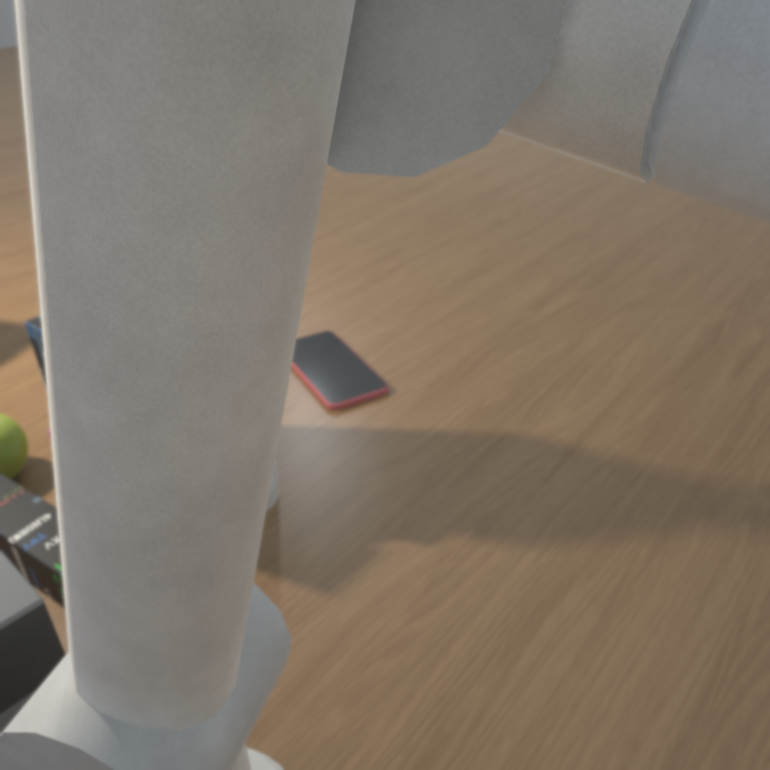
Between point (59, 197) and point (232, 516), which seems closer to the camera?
point (59, 197)

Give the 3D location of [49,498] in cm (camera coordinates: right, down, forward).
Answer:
(-29.2, 9.9, 62.3)

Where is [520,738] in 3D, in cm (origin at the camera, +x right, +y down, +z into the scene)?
(8.2, 21.4, 43.2)

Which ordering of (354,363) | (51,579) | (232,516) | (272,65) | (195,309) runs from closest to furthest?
(272,65) → (195,309) → (232,516) → (51,579) → (354,363)

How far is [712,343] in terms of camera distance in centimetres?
82.9

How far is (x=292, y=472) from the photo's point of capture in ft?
2.12

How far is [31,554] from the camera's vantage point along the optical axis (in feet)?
1.67

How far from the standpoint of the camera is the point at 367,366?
78.2 centimetres

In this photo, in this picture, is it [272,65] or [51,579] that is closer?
[272,65]

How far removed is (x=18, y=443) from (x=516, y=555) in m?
0.44

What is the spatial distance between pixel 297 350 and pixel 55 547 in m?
0.37

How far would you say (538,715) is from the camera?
1.459 feet

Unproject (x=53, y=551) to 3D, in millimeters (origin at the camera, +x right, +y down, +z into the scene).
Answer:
(-236, 119, 509)

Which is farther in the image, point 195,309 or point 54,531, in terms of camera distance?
point 54,531

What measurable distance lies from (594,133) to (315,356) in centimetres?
66.6

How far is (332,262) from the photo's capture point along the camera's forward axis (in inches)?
41.14

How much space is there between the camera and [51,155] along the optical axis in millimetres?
131

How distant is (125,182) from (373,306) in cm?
79.9

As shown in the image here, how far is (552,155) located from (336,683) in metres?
1.29

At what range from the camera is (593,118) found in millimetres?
146

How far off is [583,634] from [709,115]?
0.43 metres

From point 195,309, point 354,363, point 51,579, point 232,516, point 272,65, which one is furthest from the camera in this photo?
point 354,363

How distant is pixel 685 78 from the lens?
13.0cm
